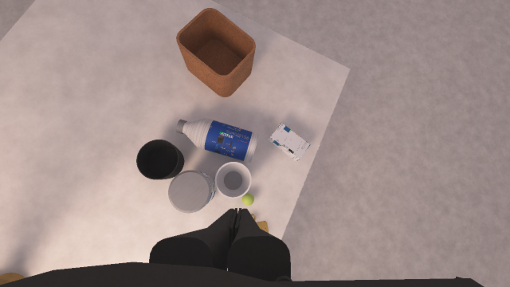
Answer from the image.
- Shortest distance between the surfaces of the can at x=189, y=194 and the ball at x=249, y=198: 6 cm
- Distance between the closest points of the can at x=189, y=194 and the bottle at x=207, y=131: 5 cm
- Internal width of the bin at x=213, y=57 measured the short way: 11 cm
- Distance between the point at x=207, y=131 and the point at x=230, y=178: 12 cm
